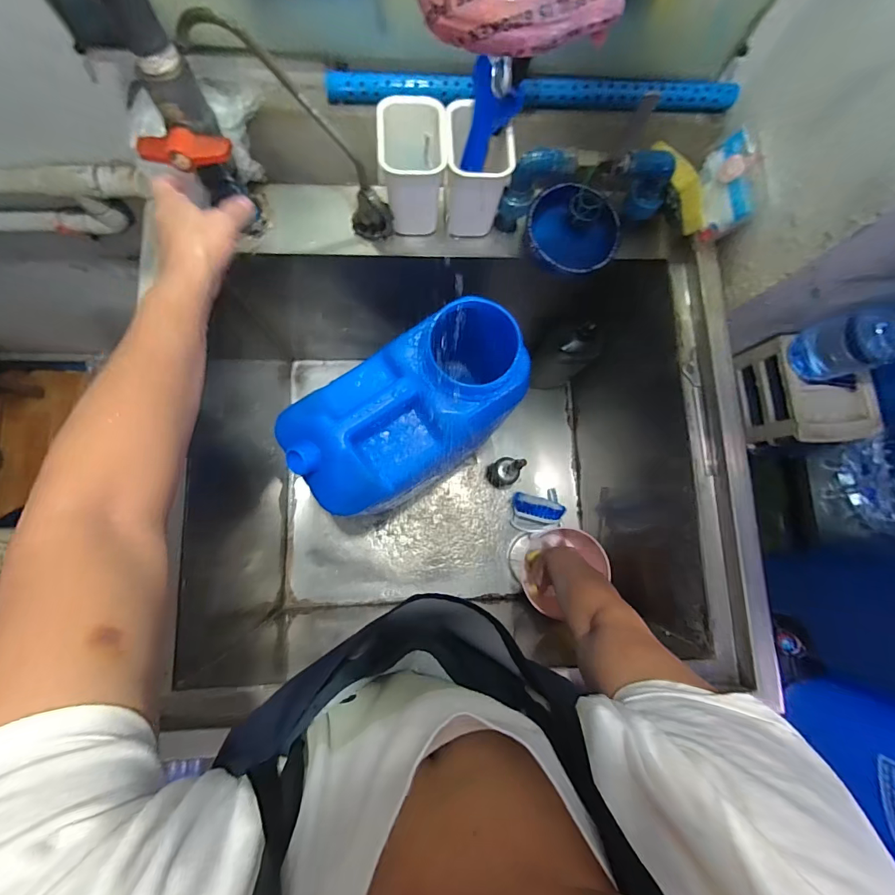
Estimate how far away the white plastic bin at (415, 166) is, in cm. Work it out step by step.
Edge pixels: (411, 96), (411, 237)
Real size ≈ 16.5 cm
Apparent size = 237 − 96 = 141 px
Focal length ≈ 410 px
Distance from the camera = focal length × real size / apparent size = 410 × 16.5 / 141 = 48.0 cm
